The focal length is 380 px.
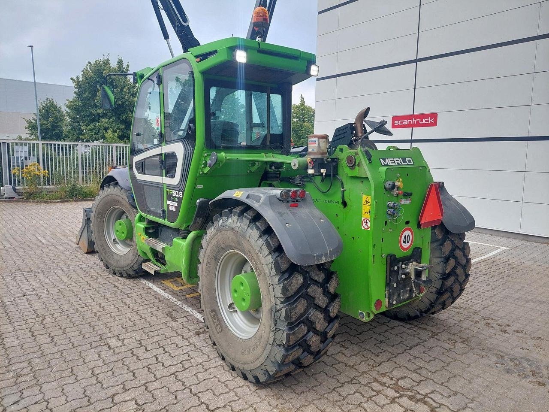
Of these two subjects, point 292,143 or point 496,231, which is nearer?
point 292,143

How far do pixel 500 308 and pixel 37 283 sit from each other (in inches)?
234

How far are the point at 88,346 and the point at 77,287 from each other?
1.82 m

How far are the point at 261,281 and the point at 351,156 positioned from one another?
3.95 feet

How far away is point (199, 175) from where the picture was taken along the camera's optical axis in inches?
150

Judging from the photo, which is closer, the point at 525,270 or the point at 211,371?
the point at 211,371

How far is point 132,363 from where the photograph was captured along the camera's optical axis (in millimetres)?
3219

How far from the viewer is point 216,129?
3801 mm

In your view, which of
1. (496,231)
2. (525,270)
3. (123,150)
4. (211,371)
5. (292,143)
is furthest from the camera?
(123,150)

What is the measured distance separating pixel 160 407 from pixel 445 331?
2844 mm

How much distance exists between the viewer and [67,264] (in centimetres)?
610

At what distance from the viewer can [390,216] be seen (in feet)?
10.0

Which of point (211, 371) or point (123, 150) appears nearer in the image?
point (211, 371)

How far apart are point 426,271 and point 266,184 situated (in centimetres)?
181

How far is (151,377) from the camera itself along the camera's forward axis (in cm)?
301

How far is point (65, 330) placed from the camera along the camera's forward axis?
3807 millimetres

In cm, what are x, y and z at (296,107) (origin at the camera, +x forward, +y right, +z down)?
(3806, 219, -973)

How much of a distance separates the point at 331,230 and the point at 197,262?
1.65 m

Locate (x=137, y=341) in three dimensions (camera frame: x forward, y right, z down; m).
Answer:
(3.60, -1.29, 1.27)

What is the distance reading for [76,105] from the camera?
23531 mm

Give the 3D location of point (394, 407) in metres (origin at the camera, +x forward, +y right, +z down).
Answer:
(2.70, 0.84, 1.42)

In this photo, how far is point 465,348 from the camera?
358 centimetres

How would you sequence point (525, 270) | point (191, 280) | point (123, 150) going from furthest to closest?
1. point (123, 150)
2. point (525, 270)
3. point (191, 280)
